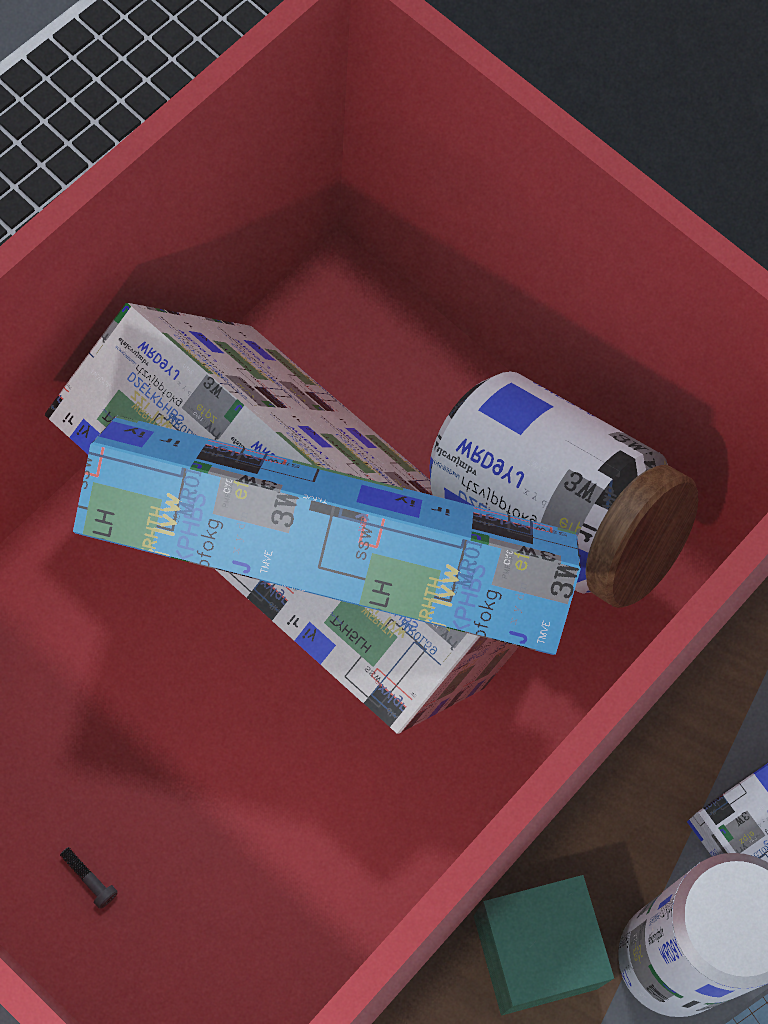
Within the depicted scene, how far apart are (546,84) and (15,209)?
3.101ft

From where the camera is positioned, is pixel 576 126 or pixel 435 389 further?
pixel 435 389

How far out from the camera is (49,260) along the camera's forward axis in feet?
2.37

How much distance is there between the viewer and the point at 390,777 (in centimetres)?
85.8

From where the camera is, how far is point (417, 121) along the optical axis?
81.3cm

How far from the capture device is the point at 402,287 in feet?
3.12

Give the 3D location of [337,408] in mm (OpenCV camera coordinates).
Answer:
(-23, -50, 875)

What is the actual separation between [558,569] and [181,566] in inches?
10.21

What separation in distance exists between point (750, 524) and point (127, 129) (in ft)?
1.27

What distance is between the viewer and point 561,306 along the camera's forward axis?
2.765ft

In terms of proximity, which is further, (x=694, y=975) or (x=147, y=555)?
(x=147, y=555)

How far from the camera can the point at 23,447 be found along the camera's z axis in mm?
830

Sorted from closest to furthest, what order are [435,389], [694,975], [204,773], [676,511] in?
[694,975] < [676,511] < [204,773] < [435,389]

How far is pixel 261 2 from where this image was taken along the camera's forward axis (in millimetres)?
993

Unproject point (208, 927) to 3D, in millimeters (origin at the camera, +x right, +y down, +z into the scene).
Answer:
(-81, 191, 829)

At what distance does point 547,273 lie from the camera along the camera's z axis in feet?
2.72

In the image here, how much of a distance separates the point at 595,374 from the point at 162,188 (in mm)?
235
